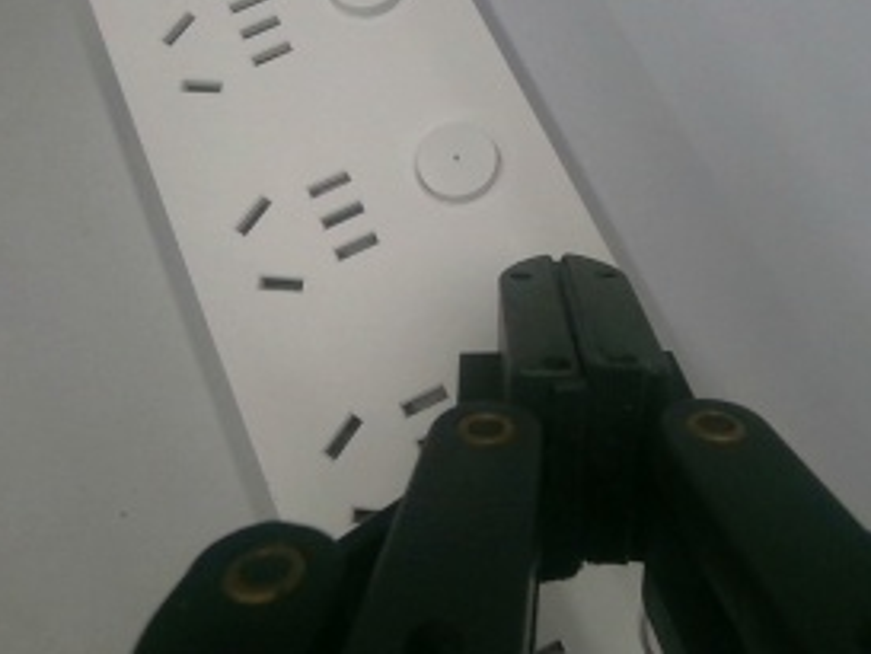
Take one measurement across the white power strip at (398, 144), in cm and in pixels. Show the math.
Physical size ~ 6.6 cm
Edges: (174, 229), (521, 99)
Apparent size = sqrt((521 - 174)**2 + (229 - 99)**2) = 371 px
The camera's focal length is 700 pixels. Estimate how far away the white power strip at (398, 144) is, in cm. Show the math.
Distance = focal length * physical size / apparent size = 700 * 6.6 / 371 = 12.5 cm
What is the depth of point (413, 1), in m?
0.132
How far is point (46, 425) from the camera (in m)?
0.145
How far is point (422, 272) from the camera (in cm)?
11.8
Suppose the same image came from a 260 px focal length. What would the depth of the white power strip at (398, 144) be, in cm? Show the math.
Distance = focal length * physical size / apparent size = 260 * 6.6 / 371 = 4.6 cm
